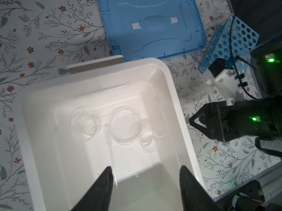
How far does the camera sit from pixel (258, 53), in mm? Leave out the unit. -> 140
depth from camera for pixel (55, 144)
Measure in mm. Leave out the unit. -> 213
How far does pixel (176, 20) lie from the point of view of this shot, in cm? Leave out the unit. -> 41.3
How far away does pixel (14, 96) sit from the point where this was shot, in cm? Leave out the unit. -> 32.0
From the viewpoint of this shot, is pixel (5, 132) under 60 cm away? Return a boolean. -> True
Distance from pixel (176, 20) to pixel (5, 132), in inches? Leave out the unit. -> 22.9
